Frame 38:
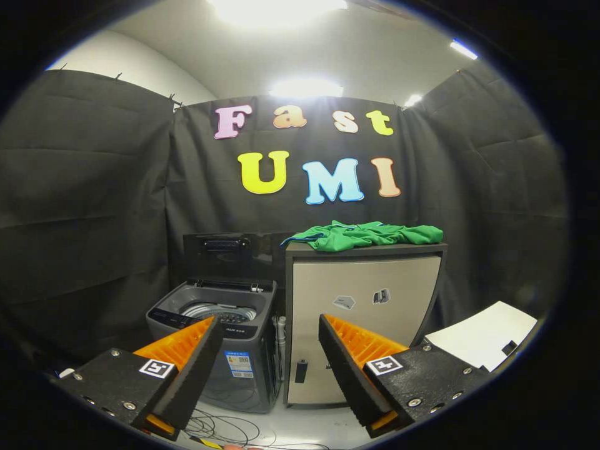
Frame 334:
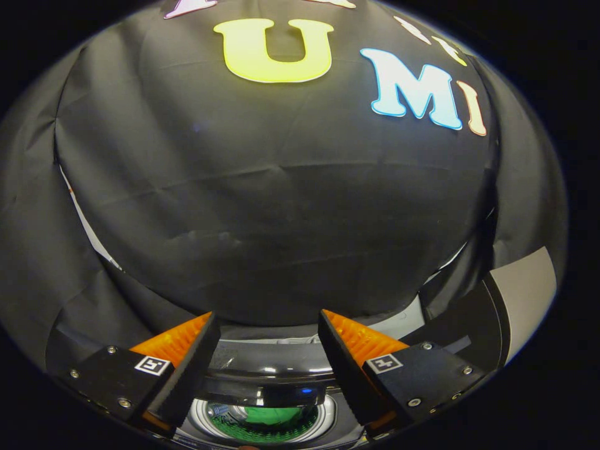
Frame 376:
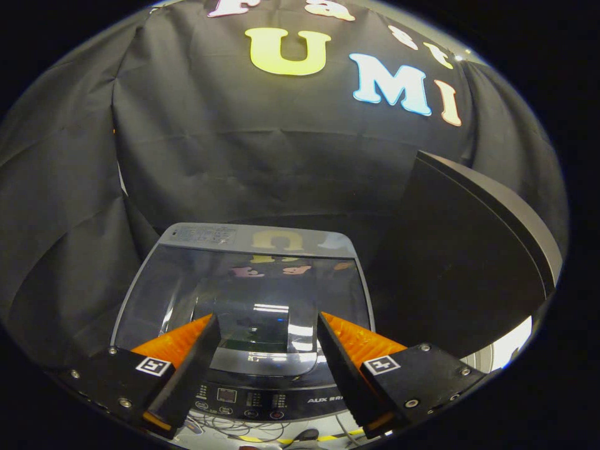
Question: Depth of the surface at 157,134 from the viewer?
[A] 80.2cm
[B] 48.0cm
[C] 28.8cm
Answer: [B] 48.0cm

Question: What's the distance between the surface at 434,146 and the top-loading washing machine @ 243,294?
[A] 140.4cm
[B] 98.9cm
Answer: [B] 98.9cm

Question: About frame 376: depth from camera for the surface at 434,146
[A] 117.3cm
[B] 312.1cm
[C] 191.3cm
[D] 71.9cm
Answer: [D] 71.9cm

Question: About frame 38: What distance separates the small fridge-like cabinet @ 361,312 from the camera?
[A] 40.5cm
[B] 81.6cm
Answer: [A] 40.5cm

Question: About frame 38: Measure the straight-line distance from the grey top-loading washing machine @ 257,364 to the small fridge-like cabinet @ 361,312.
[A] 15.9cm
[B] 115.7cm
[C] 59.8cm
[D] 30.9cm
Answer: [D] 30.9cm

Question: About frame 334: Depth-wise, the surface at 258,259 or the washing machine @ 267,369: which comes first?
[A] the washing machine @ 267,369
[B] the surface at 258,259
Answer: [A] the washing machine @ 267,369

